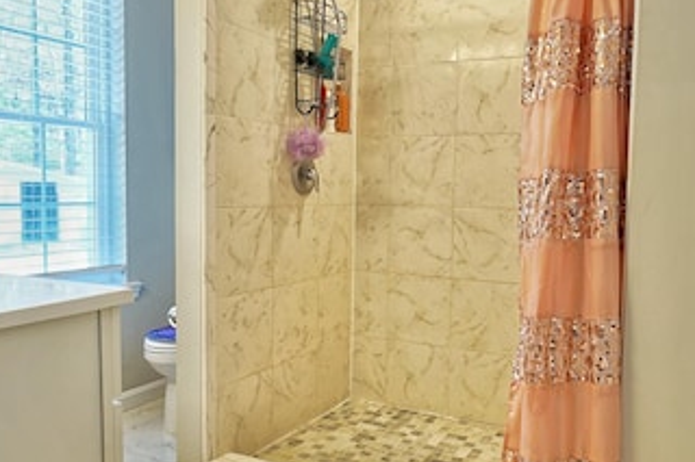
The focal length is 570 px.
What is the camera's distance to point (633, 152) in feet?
4.46

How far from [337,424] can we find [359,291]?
64cm

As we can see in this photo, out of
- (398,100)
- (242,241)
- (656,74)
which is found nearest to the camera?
(656,74)

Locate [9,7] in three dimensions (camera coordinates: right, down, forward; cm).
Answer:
(-139, -93, 253)

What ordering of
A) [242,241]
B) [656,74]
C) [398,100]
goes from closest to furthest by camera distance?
[656,74], [242,241], [398,100]

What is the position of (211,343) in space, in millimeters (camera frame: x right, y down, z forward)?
(-482, 414, 2145)

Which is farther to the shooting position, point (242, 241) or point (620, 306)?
point (242, 241)

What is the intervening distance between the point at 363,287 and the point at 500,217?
0.78 meters

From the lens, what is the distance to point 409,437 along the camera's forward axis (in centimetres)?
250

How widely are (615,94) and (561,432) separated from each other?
90 centimetres

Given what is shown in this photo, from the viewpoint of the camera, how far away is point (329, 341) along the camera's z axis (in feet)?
9.02

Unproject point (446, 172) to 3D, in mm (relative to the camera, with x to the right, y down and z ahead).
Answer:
(471, -270, 2606)

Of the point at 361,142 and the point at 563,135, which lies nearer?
the point at 563,135

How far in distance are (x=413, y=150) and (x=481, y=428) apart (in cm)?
132

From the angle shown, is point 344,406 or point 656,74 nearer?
point 656,74

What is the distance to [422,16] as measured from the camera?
260 cm

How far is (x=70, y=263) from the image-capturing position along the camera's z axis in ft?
9.25

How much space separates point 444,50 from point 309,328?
1401 millimetres

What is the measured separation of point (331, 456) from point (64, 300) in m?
1.55

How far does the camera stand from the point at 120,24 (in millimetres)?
2878

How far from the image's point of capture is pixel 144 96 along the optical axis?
2.98 m

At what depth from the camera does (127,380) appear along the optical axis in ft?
9.84

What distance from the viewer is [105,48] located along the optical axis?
2882 millimetres
